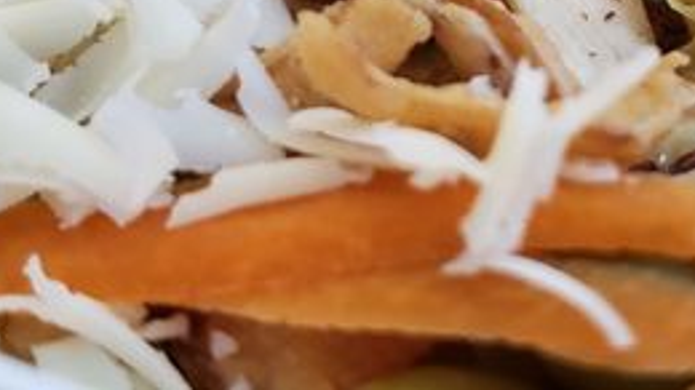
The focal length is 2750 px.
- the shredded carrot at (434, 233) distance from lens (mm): 230
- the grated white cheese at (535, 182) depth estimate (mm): 227
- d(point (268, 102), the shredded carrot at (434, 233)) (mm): 24
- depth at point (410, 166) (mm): 232
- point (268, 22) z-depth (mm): 258
